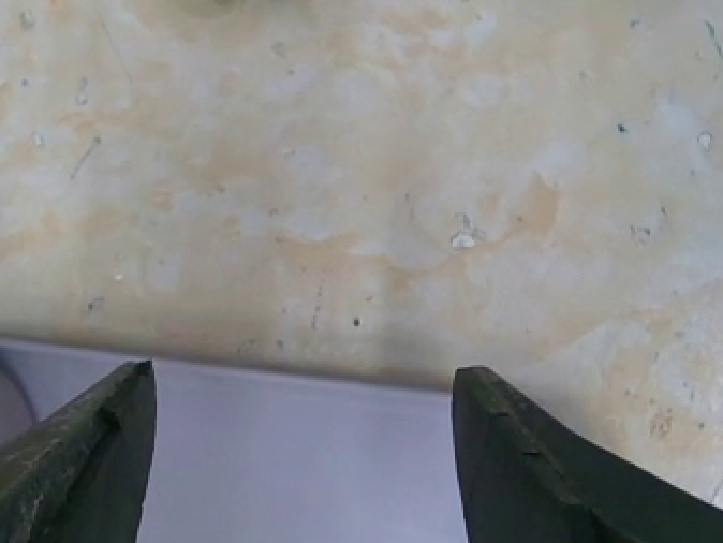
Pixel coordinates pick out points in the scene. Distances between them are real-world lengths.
Prompt: Give an estimate of the distance between point (644, 340) and point (301, 52). No need to be exact. Tell me briefly.
Response: Looks like 153 millimeters.

Prompt: What is the distance between the camera and point (80, 69)? No need to be exact. Tell me briefly.
Response: Depth: 316 millimeters.

Prompt: I need to know if point (644, 340) is closer than 200 millimeters to the camera. True or false?
Response: false

Prompt: Using depth, how far is point (455, 258) from point (80, 69)? No need to be exact. Answer in a sentence.
Response: I'd say 159 millimeters.

Prompt: Could you check if point (455, 258) is closer to the camera than 200 millimeters? True or false?
Response: false

